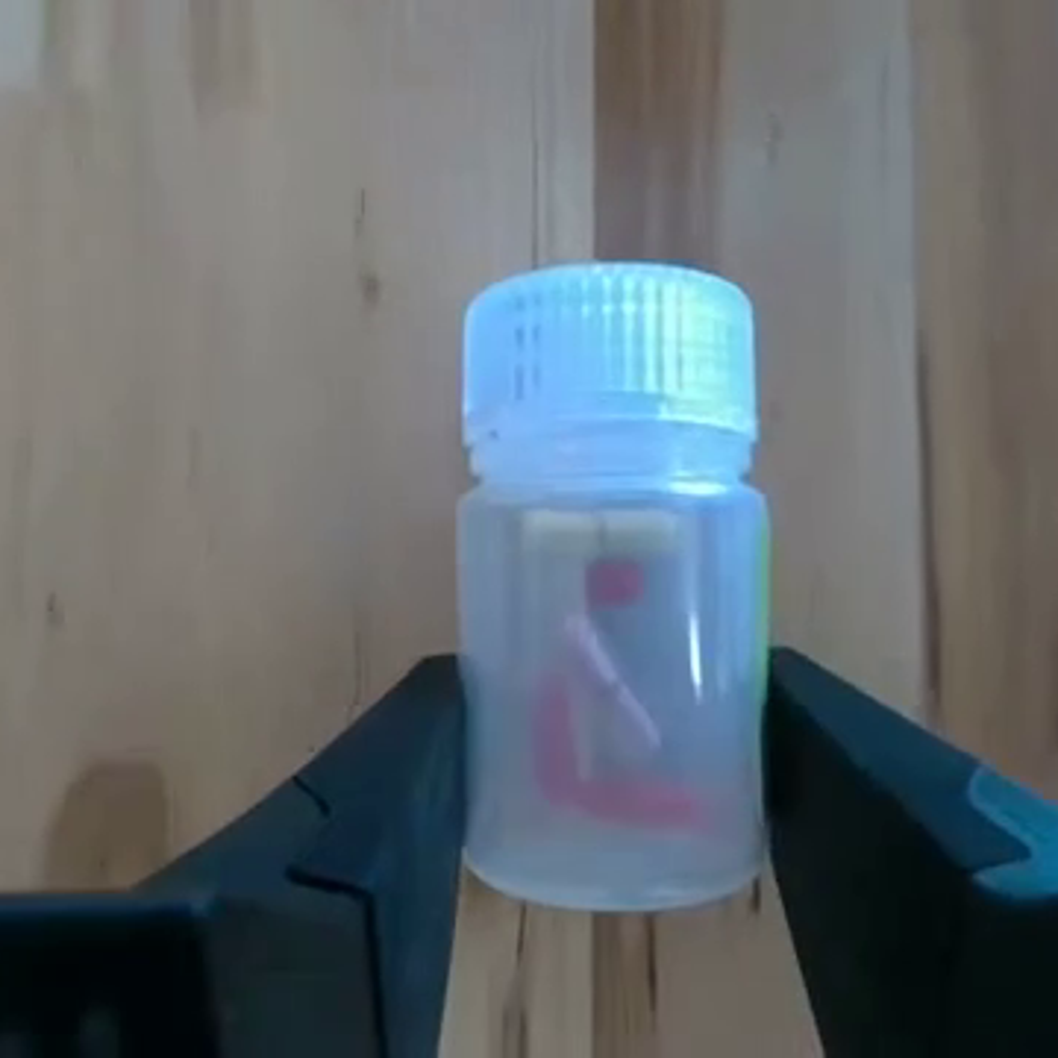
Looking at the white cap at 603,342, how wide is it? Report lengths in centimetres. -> 1.6cm.
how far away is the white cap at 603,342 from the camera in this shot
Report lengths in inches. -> 3.6in.
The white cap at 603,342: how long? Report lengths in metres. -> 0.030m.
